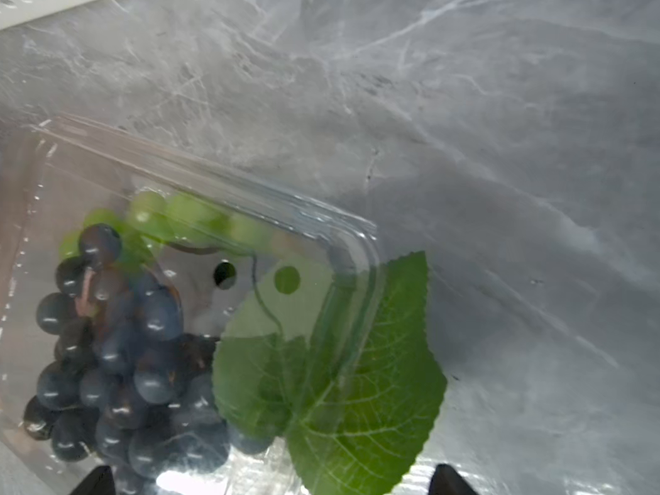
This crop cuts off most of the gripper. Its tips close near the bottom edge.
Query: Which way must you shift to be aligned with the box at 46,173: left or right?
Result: left
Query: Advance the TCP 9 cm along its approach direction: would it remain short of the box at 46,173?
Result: Yes.
